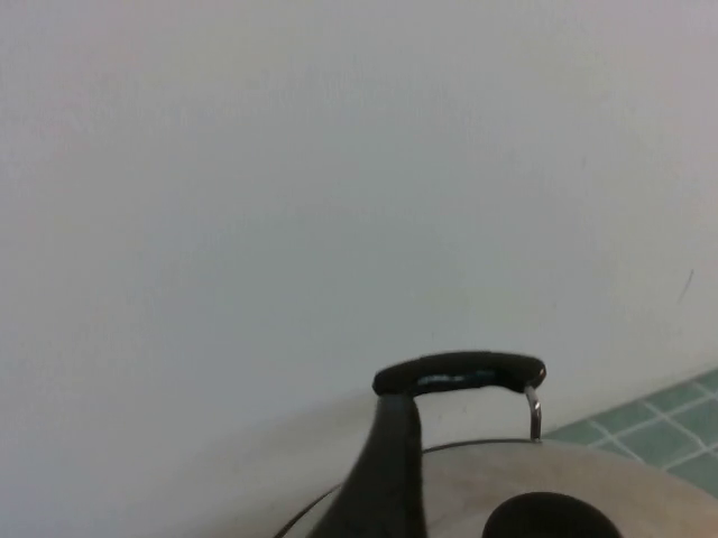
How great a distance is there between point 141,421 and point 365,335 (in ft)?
0.482

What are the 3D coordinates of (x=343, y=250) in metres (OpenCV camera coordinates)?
(-0.007, -0.017, 0.411)

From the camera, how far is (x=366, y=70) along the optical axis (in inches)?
14.66

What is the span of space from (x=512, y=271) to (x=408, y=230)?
85 mm

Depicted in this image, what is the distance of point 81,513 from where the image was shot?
42.2 centimetres

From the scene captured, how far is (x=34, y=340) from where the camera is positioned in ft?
1.233

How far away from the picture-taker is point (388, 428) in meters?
0.097

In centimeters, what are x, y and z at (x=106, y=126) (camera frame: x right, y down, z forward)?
(-12.7, -7.8, 34.8)

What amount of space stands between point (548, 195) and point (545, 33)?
101 millimetres

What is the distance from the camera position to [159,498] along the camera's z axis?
1.435 feet

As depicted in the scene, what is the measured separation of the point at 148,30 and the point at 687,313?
0.423 metres

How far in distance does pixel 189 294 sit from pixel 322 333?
0.088m

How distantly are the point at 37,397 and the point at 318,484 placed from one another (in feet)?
0.630

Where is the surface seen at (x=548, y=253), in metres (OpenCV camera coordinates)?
(0.131, -0.016, 0.460)

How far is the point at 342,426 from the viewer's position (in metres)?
0.461

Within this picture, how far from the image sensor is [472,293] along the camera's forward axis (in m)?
0.453

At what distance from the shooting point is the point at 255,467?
17.78 inches

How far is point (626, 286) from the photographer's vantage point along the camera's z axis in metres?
0.488
